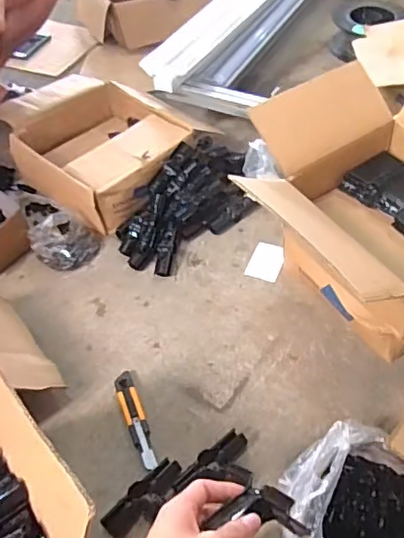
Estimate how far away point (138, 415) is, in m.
0.951
